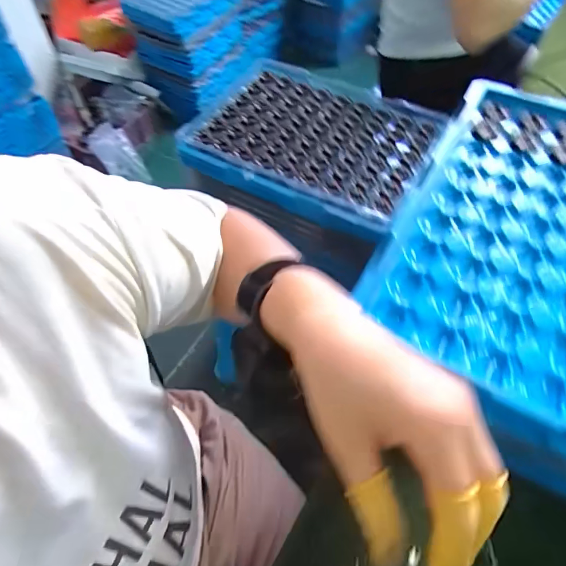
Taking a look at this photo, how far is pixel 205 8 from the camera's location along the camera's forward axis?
1.736 metres

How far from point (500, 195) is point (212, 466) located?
41.9cm

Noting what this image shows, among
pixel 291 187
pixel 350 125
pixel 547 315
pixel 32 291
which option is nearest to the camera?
pixel 32 291

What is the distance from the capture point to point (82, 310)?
0.710 ft

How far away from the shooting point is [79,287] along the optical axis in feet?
0.700

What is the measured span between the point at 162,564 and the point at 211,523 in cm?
20.7

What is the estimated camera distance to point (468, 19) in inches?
27.60

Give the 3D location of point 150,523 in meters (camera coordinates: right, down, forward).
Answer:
(-0.083, 0.152, 0.260)

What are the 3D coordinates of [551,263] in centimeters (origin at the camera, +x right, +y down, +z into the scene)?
(23.1, -1.7, 35.5)

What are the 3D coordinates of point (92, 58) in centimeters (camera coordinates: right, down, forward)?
(-78.1, -91.9, 169.3)

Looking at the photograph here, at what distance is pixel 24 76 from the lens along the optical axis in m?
1.360

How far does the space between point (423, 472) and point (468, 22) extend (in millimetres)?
785

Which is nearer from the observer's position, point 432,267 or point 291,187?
point 432,267

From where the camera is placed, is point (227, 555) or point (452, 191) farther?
point (227, 555)

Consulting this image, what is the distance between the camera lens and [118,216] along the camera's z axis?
0.247 m

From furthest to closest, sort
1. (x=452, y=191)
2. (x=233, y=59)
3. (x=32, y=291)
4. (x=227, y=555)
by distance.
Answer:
1. (x=233, y=59)
2. (x=227, y=555)
3. (x=452, y=191)
4. (x=32, y=291)

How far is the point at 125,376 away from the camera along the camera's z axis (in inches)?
9.63

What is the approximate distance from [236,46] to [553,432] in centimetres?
189.5

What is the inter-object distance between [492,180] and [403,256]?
14.2cm

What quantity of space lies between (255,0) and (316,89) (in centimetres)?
137.5

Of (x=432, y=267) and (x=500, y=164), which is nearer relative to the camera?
(x=432, y=267)

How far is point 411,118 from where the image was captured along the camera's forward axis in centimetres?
68.2

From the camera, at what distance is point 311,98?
721 millimetres
